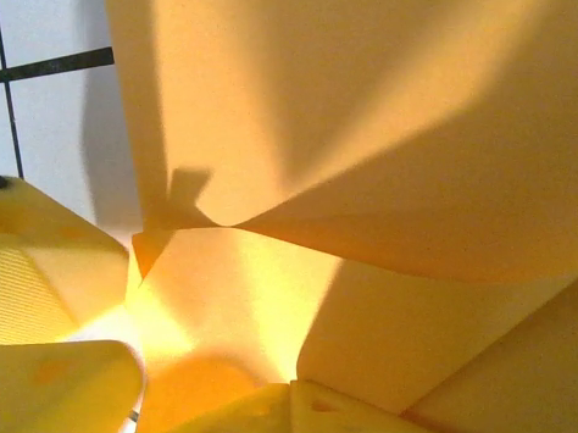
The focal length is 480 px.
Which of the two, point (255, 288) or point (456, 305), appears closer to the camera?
point (456, 305)

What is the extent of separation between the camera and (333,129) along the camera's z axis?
0.077 m

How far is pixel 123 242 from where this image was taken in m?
0.126

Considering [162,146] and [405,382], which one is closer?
[405,382]

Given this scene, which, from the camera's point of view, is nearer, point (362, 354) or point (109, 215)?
point (362, 354)

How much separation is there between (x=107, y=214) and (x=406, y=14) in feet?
0.305

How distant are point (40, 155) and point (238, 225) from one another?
89 mm

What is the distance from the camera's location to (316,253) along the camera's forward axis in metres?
0.081

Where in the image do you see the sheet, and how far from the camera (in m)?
(401, 93), 0.068 m

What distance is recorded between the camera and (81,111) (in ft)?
0.417

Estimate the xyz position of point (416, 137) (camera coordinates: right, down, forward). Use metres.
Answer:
(0.018, -0.011, 0.068)

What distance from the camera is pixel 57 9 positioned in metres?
0.125

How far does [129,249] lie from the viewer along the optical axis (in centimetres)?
12.4

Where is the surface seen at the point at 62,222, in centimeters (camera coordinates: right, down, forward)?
(-5.1, 0.1, 10.6)

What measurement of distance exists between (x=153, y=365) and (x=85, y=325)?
2.0 cm

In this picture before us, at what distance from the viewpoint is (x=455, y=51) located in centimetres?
6.3

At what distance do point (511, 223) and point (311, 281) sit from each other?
0.034 meters

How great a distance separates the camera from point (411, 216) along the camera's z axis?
0.071m
